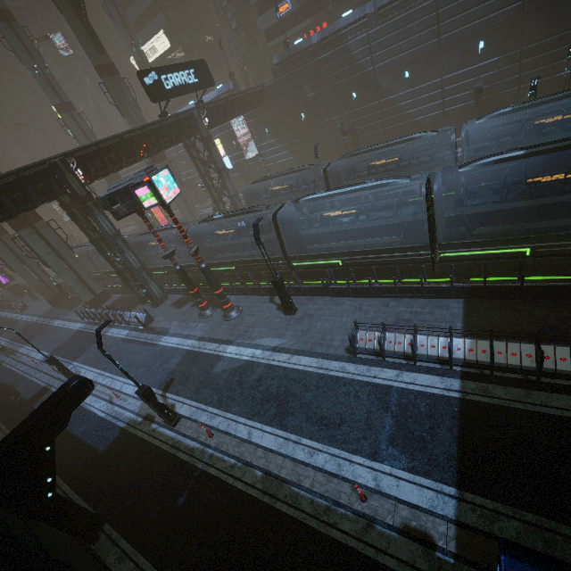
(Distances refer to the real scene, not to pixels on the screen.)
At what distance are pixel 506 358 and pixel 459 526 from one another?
5328 millimetres

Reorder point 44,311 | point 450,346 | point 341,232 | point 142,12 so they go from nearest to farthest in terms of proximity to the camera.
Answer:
1. point 450,346
2. point 341,232
3. point 44,311
4. point 142,12

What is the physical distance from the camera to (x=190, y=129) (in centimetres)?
2641

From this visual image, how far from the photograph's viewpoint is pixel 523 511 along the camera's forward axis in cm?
694

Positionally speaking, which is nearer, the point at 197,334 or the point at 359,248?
the point at 359,248

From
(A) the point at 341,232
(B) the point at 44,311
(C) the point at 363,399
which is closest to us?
(C) the point at 363,399

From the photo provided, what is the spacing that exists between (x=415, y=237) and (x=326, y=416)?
10.6 metres

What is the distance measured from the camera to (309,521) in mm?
8352

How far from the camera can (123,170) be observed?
2217 inches

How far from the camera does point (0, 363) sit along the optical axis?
26734mm

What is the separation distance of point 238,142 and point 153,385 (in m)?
36.2

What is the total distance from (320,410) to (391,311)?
5.87 m

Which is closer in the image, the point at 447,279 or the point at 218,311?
the point at 447,279

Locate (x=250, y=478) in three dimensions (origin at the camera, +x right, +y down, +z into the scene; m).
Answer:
(-1.23, 6.73, 9.95)

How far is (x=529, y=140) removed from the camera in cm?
1484

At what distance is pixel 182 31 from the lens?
49.4 meters

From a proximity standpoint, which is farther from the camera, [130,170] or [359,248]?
[130,170]

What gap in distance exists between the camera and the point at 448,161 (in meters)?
26.2

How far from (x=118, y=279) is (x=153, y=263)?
23.1 ft

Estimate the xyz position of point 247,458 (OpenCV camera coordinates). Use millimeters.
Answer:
(-1401, 6378, 10547)

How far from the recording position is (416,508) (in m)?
7.72

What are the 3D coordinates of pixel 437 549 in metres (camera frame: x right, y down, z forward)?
(3.72, 6.45, 6.98)

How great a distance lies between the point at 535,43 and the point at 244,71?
1539 inches
